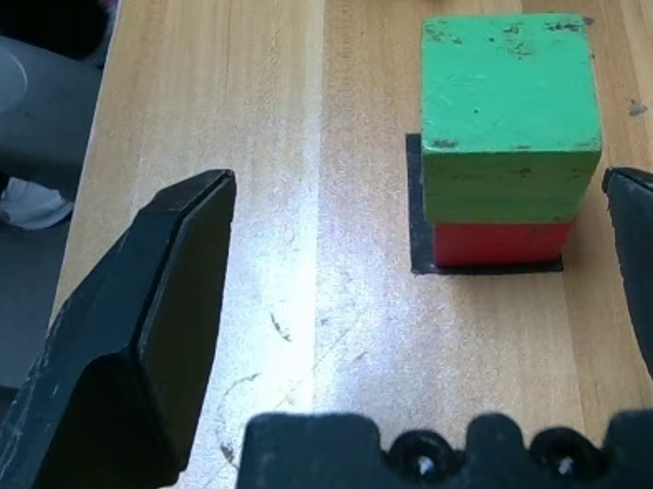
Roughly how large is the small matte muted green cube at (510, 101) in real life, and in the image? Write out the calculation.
Physical size ≈ 5.5 cm
Endpoints: (508, 16), (513, 221)
Apparent size = √((513 − 508)² + (221 − 16)²) = 205 px
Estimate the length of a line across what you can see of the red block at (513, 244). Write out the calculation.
Physical size ≈ 3.9 cm
Endpoints: (435, 245), (564, 244)
Apparent size = √((564 − 435)² + (245 − 244)²) = 129 px
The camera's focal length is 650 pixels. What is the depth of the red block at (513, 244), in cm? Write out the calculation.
Depth = focal length × physical size / apparent size = 650 × 3.9 / 129 = 19.7 cm
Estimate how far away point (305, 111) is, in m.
0.250
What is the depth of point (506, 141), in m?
0.149
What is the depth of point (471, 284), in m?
0.211
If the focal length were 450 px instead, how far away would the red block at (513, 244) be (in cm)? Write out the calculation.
Depth = focal length × physical size / apparent size = 450 × 3.9 / 129 = 13.6 cm
